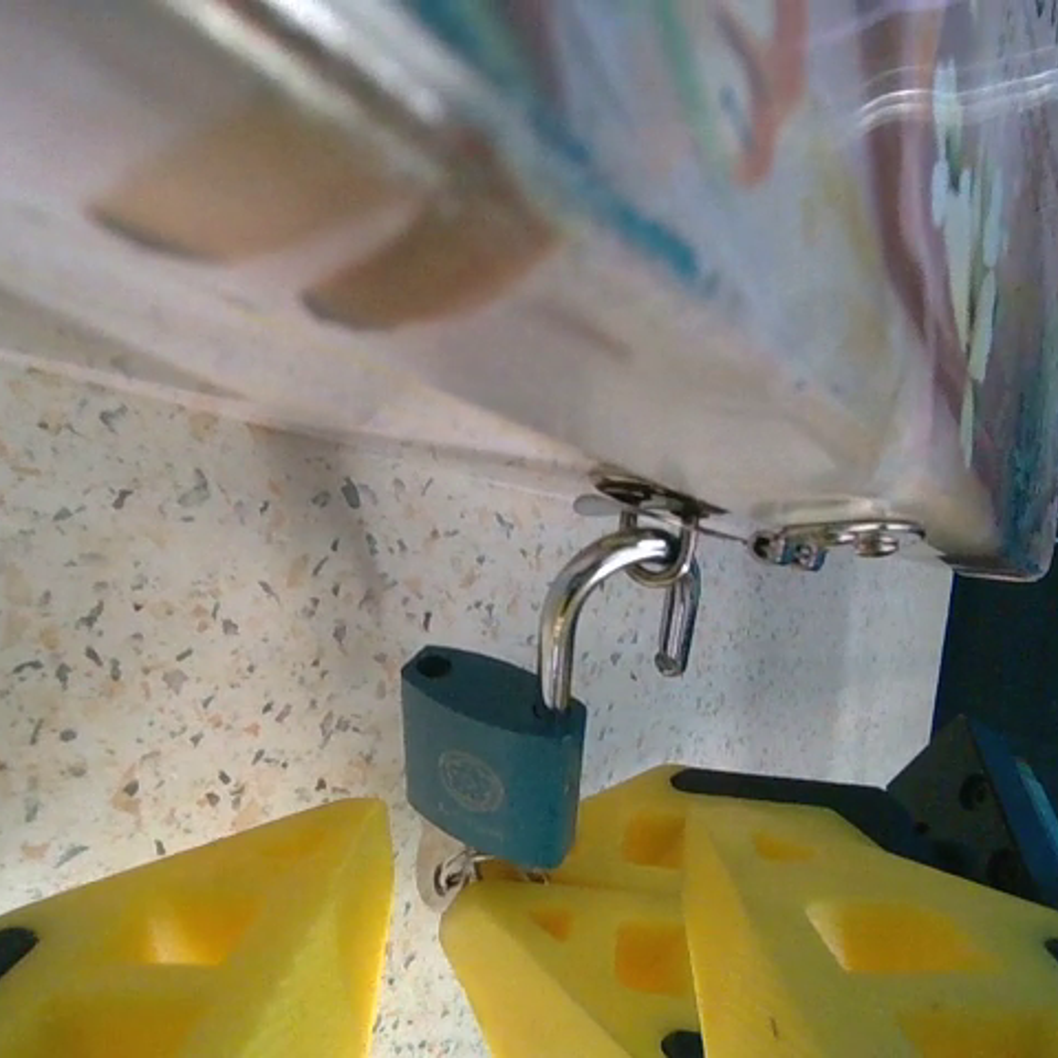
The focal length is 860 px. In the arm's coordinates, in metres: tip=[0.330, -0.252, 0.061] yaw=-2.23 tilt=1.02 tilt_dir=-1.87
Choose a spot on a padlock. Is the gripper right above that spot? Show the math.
Padlock: at (494, 728)
Going straight down, the gripper lands at: (241, 737)
Error right in the picture ≈ 0.007 m
Error up in the picture ≈ 0.008 m
Picture right, in the arm's axes = (cos(yaw), sin(yaw)) = (cos(-2.23), sin(-2.23)) = (-0.612, -0.790)
Picture up, in the arm's axes = (-sin(yaw), cos(yaw)) = (0.790, -0.612)
Move = error right · picture right + error up · picture up = 0.007 · (-0.612, -0.790) + 0.008 · (0.790, -0.612) = (0.002, -0.010) m
New position = tip + move = (0.330, -0.252) + (0.002, -0.010) = (0.332, -0.262) m
Distance to move = √(0.002² + (-0.010)²) = 0.010 m
Lined up (within 0.02 m)? 0.010 < 0.02, so yes
